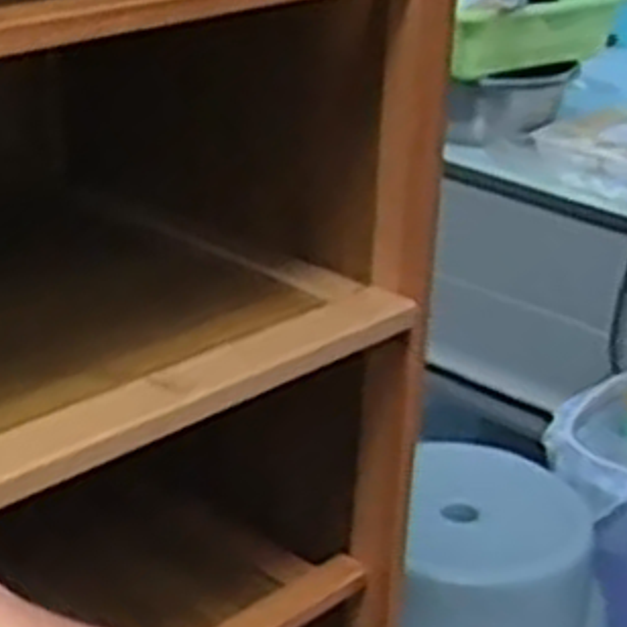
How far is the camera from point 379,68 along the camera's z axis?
2.216 feet

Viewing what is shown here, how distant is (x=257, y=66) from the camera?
73.8cm

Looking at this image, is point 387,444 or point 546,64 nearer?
point 387,444

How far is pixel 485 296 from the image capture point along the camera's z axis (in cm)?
171.9

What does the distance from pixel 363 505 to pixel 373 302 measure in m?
0.134

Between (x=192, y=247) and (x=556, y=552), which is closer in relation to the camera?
(x=192, y=247)

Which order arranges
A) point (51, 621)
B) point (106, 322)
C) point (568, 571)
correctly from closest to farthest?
point (51, 621), point (106, 322), point (568, 571)

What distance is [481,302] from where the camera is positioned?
172.2cm

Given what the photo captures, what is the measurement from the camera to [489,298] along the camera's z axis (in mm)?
1715

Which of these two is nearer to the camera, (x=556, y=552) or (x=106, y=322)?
(x=106, y=322)

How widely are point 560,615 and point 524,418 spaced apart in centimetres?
42.5

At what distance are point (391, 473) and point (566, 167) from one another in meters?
0.965

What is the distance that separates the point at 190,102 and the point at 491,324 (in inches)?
38.76

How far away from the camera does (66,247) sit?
2.609 feet

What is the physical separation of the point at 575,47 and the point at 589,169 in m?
0.248

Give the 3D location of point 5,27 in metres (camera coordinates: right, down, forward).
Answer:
(-0.105, -0.097, 0.468)

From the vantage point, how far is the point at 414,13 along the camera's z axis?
0.628 meters

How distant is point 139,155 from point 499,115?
969 mm

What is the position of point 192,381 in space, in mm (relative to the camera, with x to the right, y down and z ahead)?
(-52, 29, 585)

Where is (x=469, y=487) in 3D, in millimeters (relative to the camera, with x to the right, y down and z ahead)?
(153, 171, 1346)

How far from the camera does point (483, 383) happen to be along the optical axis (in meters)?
1.735

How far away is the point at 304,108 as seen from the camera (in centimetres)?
73.0

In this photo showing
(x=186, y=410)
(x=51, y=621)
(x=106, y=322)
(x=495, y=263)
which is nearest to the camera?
(x=51, y=621)
